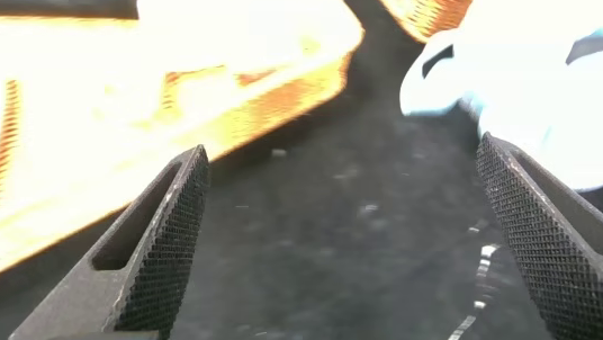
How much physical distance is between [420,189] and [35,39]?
1.211ft

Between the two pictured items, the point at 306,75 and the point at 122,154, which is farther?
the point at 306,75

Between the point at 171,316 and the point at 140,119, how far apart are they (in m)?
0.25

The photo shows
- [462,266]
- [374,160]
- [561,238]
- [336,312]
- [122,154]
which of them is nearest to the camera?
[561,238]

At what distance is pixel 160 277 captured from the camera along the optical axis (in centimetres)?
8.5

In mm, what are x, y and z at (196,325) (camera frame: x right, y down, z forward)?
(-74, 110, 260)

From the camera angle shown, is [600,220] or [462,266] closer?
[600,220]

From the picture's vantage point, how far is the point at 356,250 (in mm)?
289

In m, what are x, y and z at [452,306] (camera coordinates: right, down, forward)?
(0.117, 0.105, 0.277)

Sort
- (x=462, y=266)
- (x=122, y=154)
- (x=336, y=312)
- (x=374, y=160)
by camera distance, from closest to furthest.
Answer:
(x=122, y=154) → (x=336, y=312) → (x=462, y=266) → (x=374, y=160)

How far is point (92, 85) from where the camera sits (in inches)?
12.60

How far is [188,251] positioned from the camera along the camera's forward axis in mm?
104

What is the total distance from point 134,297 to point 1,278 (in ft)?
0.88

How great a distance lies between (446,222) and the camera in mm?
303

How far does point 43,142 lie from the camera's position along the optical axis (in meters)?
0.30

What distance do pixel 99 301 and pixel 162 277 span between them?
0.02 m

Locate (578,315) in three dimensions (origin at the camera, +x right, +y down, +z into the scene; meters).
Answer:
(0.059, 0.031, 0.074)

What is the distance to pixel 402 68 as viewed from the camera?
0.36 m

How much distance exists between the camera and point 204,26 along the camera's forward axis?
31.9 centimetres

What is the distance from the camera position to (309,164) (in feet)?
1.03

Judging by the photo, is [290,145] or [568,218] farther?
[290,145]

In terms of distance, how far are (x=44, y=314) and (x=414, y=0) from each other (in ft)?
1.26

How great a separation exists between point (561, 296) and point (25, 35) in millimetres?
426
